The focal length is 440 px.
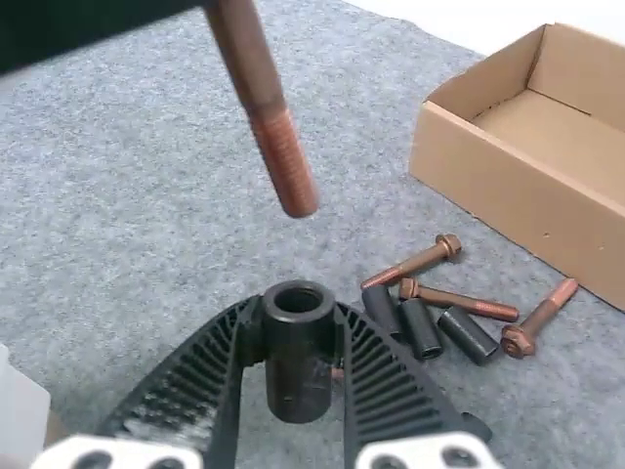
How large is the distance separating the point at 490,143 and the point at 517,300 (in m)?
0.10

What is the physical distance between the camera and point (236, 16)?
0.283ft

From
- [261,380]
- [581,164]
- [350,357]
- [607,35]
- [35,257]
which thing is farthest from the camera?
[607,35]

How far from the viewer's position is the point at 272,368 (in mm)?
126

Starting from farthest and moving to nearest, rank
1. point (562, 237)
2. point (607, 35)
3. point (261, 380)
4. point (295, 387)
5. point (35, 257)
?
point (607, 35)
point (35, 257)
point (562, 237)
point (261, 380)
point (295, 387)

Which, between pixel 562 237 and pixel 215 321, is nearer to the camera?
pixel 215 321

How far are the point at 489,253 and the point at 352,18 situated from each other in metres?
0.36

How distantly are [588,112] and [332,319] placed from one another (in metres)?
0.40

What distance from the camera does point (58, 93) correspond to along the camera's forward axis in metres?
0.44

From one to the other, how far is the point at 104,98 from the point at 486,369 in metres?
0.41

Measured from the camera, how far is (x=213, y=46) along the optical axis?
0.49m

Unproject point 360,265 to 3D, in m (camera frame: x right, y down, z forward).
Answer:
(0.027, 0.021, 0.309)

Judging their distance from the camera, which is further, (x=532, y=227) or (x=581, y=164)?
(x=581, y=164)

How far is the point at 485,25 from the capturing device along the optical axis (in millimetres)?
474

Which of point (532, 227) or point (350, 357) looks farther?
point (532, 227)

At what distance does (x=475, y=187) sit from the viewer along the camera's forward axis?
1.028ft

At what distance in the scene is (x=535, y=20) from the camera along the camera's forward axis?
43.9 centimetres

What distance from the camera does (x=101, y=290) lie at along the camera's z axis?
0.29m

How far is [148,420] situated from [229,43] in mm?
74

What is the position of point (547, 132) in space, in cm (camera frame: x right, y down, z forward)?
(20.1, -9.1, 39.4)

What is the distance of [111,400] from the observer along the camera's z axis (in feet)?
0.82

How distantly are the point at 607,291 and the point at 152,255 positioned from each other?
11.95 inches

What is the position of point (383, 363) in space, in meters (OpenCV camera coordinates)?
(0.014, 0.030, 0.101)
